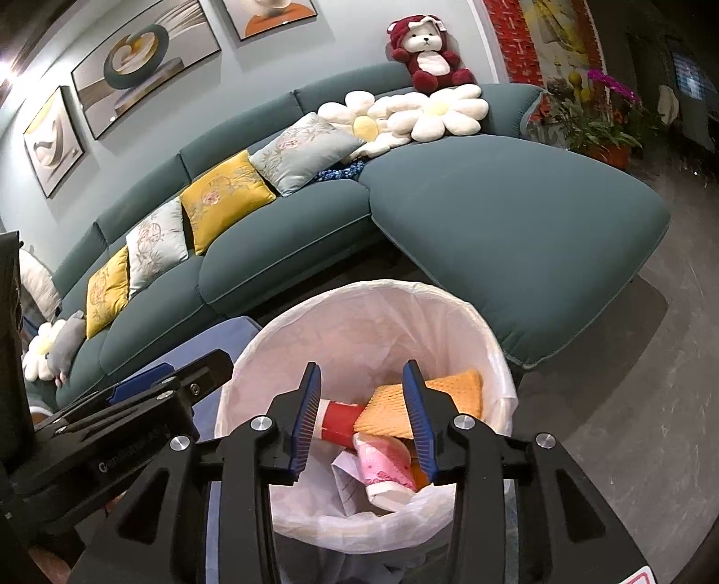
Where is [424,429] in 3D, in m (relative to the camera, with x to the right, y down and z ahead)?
(0.020, 0.041, 0.081)

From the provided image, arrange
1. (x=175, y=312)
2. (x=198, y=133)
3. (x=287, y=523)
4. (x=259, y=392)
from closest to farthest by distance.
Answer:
1. (x=287, y=523)
2. (x=259, y=392)
3. (x=175, y=312)
4. (x=198, y=133)

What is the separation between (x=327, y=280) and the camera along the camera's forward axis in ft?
4.035

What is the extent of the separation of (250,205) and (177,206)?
47.7 centimetres

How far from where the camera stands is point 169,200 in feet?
3.938

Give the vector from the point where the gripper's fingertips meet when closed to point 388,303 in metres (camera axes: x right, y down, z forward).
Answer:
(0.028, -0.035, 0.164)

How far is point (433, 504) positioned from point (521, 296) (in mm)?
372

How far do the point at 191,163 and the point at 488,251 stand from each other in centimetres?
151.2

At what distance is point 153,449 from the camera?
63 millimetres

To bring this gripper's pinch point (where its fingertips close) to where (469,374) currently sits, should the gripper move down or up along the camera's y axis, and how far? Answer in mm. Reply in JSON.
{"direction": "down", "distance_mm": 29}

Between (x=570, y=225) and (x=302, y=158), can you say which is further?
(x=302, y=158)

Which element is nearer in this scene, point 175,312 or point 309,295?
point 175,312

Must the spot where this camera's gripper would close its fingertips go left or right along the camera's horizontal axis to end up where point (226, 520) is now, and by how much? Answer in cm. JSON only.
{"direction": "left", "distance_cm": 3.1}

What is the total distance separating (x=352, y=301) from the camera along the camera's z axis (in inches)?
11.85

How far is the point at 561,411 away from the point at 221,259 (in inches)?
46.02

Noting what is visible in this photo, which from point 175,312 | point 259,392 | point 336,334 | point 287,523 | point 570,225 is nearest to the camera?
point 287,523

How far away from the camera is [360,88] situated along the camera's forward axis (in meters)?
1.222

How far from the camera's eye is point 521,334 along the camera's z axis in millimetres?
385

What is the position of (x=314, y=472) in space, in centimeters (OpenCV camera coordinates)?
(-5.4, 19.7, 27.5)

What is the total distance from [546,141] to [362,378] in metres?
2.002

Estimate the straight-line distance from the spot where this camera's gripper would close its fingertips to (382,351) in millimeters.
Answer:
214

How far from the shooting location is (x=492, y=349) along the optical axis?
186 mm

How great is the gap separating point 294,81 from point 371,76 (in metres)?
0.448

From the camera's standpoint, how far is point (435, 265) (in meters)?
0.578

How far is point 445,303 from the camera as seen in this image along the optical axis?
0.809ft

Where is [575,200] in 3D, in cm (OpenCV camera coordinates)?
(49.2, -23.3, 46.6)

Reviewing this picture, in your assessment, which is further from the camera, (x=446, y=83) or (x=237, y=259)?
(x=446, y=83)
